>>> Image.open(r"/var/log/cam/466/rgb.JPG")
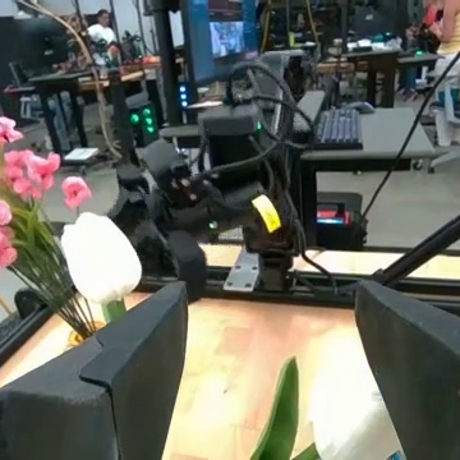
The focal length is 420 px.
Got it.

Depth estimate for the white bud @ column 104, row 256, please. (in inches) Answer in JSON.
{"answer_in": 8.4}
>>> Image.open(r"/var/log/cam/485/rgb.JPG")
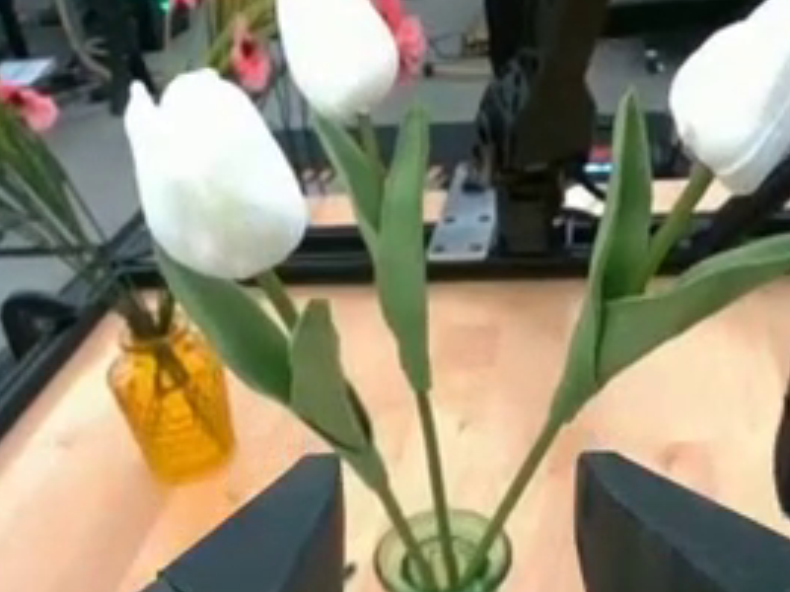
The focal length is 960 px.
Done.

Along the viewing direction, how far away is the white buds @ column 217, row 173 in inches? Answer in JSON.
{"answer_in": 7.9}
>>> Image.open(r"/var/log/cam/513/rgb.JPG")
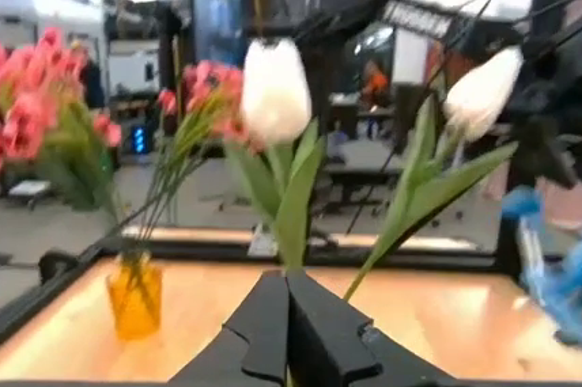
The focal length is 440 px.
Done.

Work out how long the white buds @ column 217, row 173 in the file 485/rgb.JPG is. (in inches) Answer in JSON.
{"answer_in": 1.8}
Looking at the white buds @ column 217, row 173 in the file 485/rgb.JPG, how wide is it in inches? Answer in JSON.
{"answer_in": 1.3}
